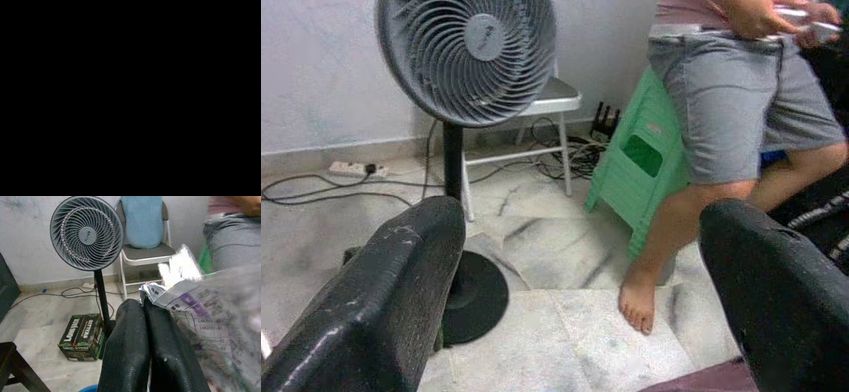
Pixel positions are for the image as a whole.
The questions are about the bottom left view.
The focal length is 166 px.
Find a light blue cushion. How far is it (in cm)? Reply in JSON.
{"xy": [142, 220], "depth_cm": 114.2}
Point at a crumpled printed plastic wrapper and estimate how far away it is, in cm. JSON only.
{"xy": [204, 310], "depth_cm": 8.4}
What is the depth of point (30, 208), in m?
1.144
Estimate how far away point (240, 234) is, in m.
0.643
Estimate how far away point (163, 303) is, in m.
0.078
